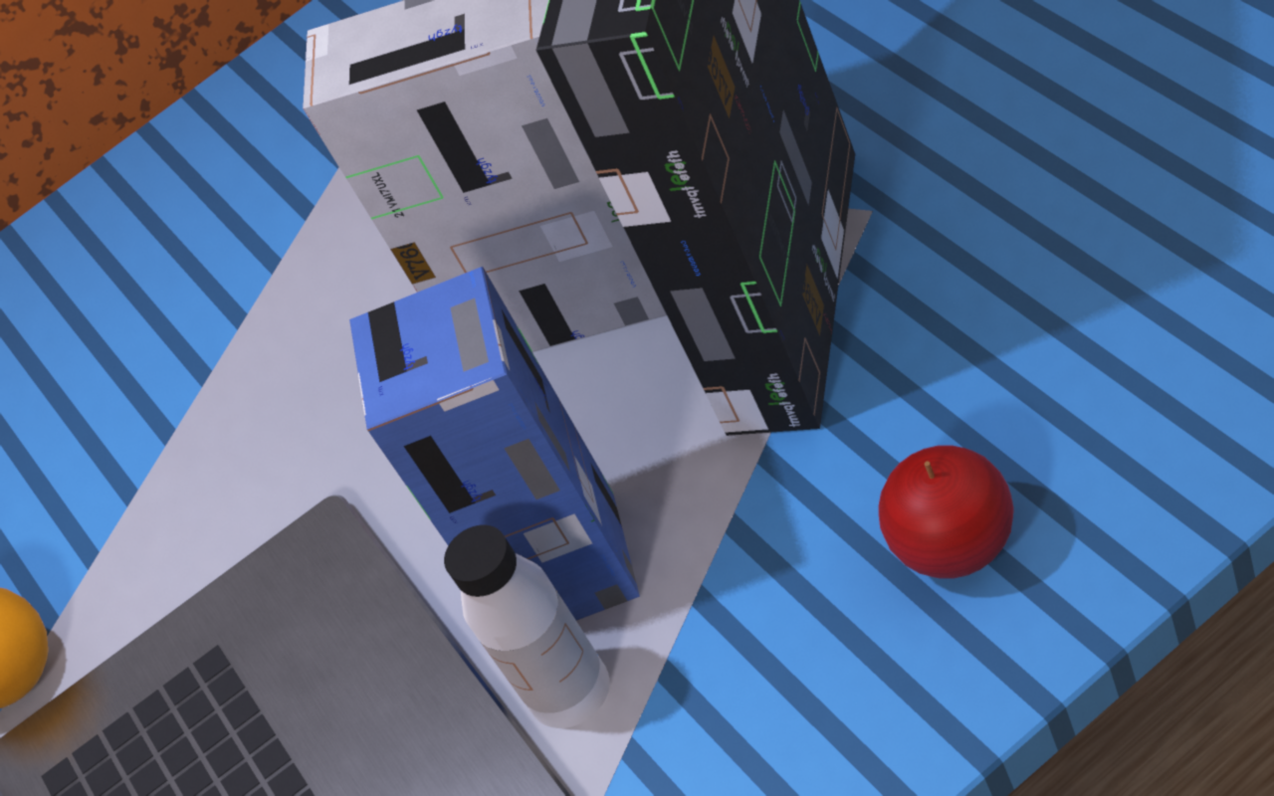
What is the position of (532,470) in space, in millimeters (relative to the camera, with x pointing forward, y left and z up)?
(997, 48, -33)

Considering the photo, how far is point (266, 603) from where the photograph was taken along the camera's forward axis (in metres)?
1.144

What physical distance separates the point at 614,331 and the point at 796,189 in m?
0.151

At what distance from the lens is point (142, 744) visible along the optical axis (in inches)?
43.74

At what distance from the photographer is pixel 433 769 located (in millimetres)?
1044

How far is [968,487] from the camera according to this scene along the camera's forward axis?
0.991 meters

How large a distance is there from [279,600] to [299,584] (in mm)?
13

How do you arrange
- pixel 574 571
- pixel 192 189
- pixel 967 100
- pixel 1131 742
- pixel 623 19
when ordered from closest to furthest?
pixel 623 19 → pixel 574 571 → pixel 967 100 → pixel 192 189 → pixel 1131 742

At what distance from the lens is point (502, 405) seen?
37.86 inches

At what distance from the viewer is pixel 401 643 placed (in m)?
1.098

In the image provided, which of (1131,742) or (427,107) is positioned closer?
(427,107)

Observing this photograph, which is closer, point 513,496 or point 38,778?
point 513,496

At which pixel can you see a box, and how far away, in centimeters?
[490, 437], 97.5 centimeters

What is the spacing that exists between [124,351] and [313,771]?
365mm

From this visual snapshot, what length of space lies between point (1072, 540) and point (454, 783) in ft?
1.027

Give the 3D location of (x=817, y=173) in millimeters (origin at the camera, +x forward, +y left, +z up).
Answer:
(1142, -95, 118)

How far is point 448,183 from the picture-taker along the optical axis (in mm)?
1108

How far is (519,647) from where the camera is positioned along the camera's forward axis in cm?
99.4
